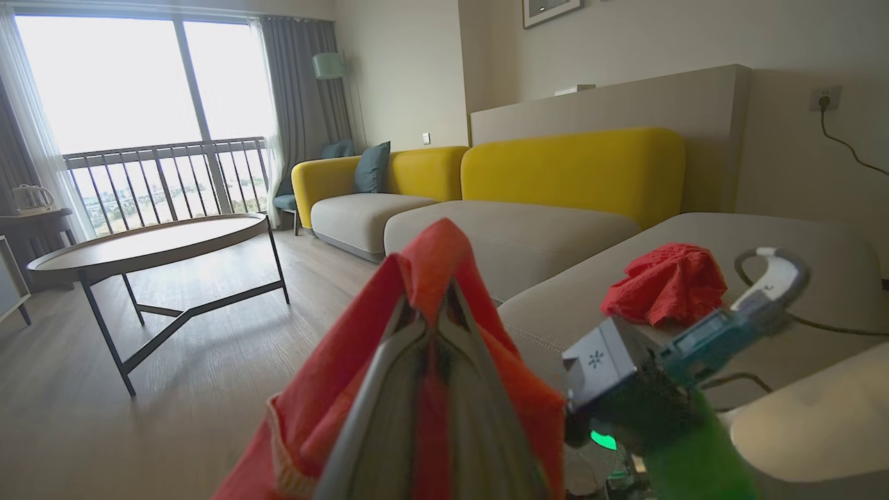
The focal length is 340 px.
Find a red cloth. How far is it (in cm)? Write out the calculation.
Position in the image: (671, 289)
Edge pixels: (643, 255), (676, 323)
Size in pixels = sqrt((676 - 643)**2 + (323 - 255)**2) = 76 px
Real size ~ 11.4 cm
Distance = focal length * real size / size in pixels = 340 * 11.4 / 76 = 51.0 cm
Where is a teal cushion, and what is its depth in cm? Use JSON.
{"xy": [371, 171], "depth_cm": 264.0}
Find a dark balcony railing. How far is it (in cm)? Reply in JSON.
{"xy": [149, 185], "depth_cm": 291.6}
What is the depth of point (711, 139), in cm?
129.2
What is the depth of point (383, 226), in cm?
193.2
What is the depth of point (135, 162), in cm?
283.5
